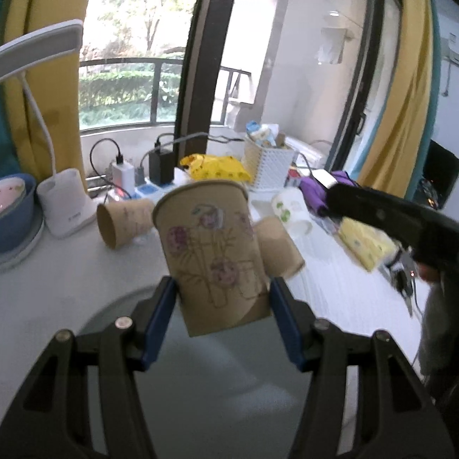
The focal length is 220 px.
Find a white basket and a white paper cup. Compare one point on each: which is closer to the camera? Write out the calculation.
White basket: pixel (267, 166), depth ≈ 47.1 cm
White paper cup: pixel (288, 204), depth ≈ 38.4 cm
Compare the depths: 38.4 < 47.1
Closer: white paper cup
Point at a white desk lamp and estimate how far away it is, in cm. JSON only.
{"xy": [64, 201], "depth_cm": 30.7}
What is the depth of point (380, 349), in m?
0.054
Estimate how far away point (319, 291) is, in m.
0.305
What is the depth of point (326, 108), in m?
0.849
